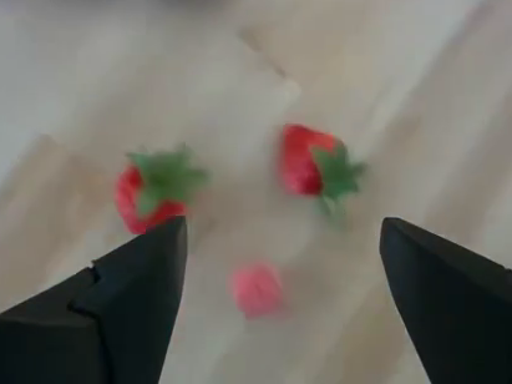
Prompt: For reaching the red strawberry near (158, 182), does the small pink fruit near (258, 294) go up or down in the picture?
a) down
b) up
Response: b

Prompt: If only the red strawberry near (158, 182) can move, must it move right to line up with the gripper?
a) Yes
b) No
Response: a

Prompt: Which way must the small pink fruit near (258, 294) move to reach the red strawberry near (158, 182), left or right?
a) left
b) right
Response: a

